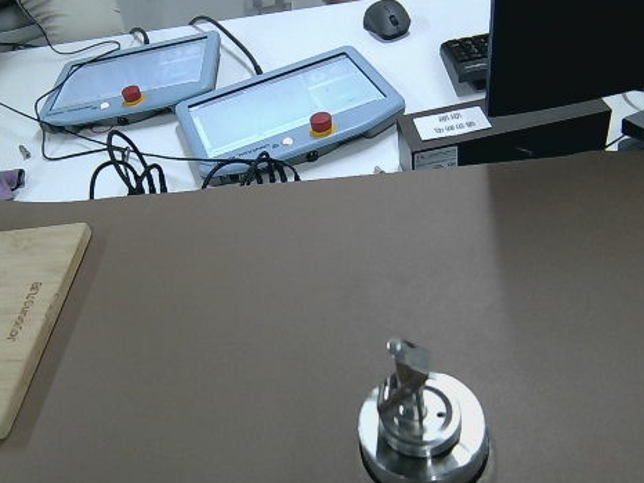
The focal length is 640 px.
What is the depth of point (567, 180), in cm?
58.3
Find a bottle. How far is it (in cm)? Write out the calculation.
Position in the image: (426, 443)
Opposite edges: (366, 471), (494, 471)
Apparent size = 494 - 366 = 128 px
True size: about 5.1 cm
Distance = focal length * true size / apparent size = 640 * 5.1 / 128 = 25.5 cm
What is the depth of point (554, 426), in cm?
41.8
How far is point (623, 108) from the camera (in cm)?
79.9
